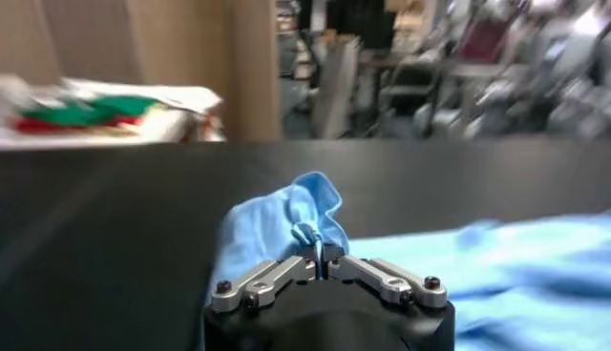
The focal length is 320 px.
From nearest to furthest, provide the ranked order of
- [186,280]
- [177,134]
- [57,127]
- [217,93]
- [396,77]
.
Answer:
1. [186,280]
2. [57,127]
3. [177,134]
4. [217,93]
5. [396,77]

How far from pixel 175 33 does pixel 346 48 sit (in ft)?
4.105

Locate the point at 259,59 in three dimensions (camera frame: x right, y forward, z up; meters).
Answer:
(-0.224, 1.494, 0.558)

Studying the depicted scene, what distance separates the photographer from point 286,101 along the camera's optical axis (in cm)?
424.1

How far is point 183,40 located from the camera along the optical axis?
1.603 m

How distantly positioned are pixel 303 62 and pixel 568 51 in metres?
4.346

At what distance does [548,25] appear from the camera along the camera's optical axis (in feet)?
5.637

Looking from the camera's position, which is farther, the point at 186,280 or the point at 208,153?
the point at 208,153

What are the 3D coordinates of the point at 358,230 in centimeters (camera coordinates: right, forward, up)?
(6.0, 35.8, -6.1)

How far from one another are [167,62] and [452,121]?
2.189 metres

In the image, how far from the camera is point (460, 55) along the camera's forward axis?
1.836 m

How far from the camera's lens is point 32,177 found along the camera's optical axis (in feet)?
1.486

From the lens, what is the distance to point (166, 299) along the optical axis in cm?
26.5

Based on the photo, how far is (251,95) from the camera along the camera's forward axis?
1.691 meters

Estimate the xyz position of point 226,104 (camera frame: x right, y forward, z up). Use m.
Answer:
(-0.477, 1.880, 0.432)

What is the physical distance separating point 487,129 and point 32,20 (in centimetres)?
372.1

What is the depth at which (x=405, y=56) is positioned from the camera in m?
2.379

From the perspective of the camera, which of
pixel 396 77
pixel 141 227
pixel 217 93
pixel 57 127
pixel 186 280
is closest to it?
pixel 186 280

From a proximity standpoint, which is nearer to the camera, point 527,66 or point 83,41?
point 83,41

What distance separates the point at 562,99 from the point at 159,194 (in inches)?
67.30

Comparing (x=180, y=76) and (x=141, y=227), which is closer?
(x=141, y=227)

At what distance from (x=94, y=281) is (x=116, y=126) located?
1.426 feet

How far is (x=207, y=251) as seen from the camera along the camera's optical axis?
1.055 feet
